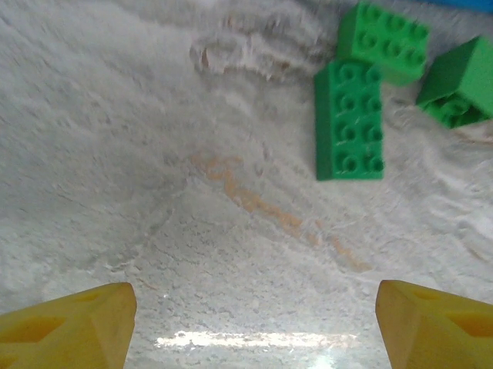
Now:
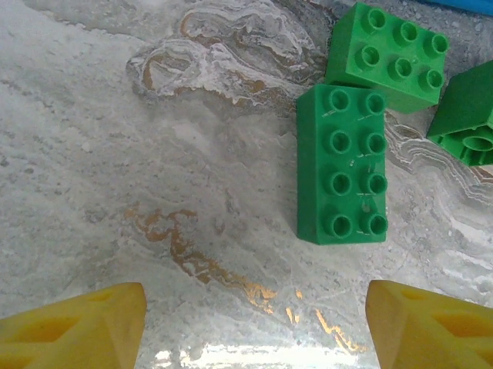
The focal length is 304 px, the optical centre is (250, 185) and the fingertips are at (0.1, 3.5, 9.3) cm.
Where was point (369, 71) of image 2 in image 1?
[369, 52]
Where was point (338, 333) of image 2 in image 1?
[348, 254]
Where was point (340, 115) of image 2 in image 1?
[348, 85]
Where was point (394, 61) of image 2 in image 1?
[387, 45]
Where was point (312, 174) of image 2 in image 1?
[328, 128]
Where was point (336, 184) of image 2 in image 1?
[346, 133]
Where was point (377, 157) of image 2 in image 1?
[376, 116]
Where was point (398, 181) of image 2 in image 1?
[393, 139]
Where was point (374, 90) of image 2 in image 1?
[373, 66]
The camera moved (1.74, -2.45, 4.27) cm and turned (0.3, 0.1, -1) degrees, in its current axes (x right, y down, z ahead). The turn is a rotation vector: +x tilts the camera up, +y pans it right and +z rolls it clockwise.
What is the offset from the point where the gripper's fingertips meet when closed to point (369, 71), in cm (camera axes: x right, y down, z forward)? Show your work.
In image 1: (369, 52)
Lens distortion: small
Without the rotation = (369, 52) rotated by (-0.3, -0.1, 1) degrees = (370, 56)
Parallax in y = 56 - 71 = -15 px
Pixels from centre = 56 - 185 = -129 px
Depth = (focal length * move down - pixels from centre * move ahead) / parallax = (304 * (-2.45) - (-129) * 4.27) / (-15) = (-744.8 - (-550.83)) / (-15) = -193.97 / (-15) = 12.9 cm
Right of the camera = (x - centre x) * depth / focal length = (369 - 250) * 12.9 / 304 = 5.0 cm
Down from the camera = (y - centre y) * depth / focal length = (71 - 185) * 12.9 / 304 = -4.8 cm
Offset = (right, down, depth) - fingertips = (5.0, -4.8, 12.9) - (0.1, 3.5, 9.3) = (4.9, -8.3, 3.6) cm
Would the fingertips close on that exact spot? no
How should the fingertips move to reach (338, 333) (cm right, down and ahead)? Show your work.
In image 1: (348, 254)
Lens distortion: small
Without the rotation = (348, 254) rotated by (-0.3, -0.1, 1) degrees = (346, 257)
Parallax in y = 257 - 333 = -76 px
Pixels from centre = 257 - 185 = 72 px
Depth = (focal length * move down - pixels from centre * move ahead) / parallax = (304 * (-2.45) - 72 * 4.27) / (-76) = (-744.8 - 307.44) / (-76) = -1052.24 / (-76) = 13.8 cm
Right of the camera = (x - centre x) * depth / focal length = (338 - 250) * 13.8 / 304 = 4.0 cm
Down from the camera = (y - centre y) * depth / focal length = (333 - 185) * 13.8 / 304 = 6.7 cm
Offset = (right, down, depth) - fingertips = (4.0, 6.7, 13.8) - (0.1, 3.5, 9.3) = (3.9, 3.2, 4.5) cm
Would the fingertips close on that exact spot? no
